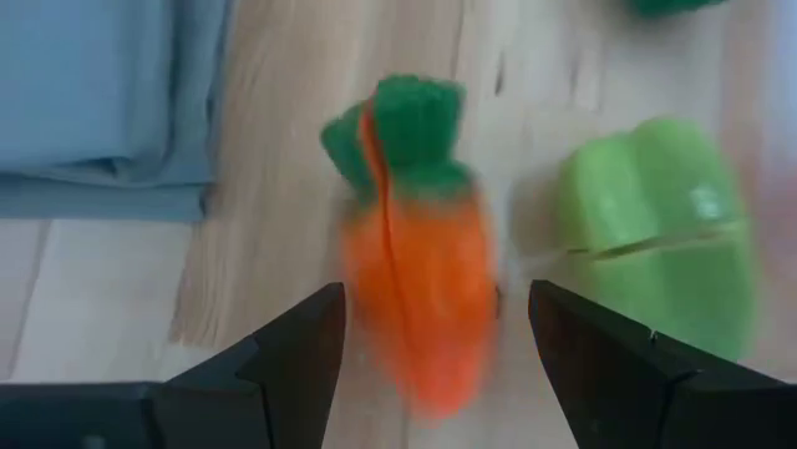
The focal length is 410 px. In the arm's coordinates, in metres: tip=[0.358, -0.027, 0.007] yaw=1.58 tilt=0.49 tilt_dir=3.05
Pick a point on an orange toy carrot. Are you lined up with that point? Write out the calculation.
Orange toy carrot: at (416, 248)
Spot straight below the gripper: (439, 294)
Gap right in the picture ≈ -0.008 m
Gap up in the picture ≈ 0.011 m
Picture right, in the arm's axes = (cos(yaw), sin(yaw)) = (cos(1.58), sin(1.58)) = (-0.009, 1.000)
Picture up, in the arm's axes = (-sin(yaw), cos(yaw)) = (-1.000, -0.009)
Move = gap right × picture right + gap up × picture up = -0.008 × (-0.009, 1.000) + 0.011 × (-1.000, -0.009) = (-0.011, -0.008) m
Goal = tip + move = (0.358, -0.027) + (-0.011, -0.008) = (0.347, -0.035) m
Length of the move = √((-0.011)² + (-0.008)²) = 0.014 m
Lined up (within 0.02 m)? 0.014 < 0.02, so yes
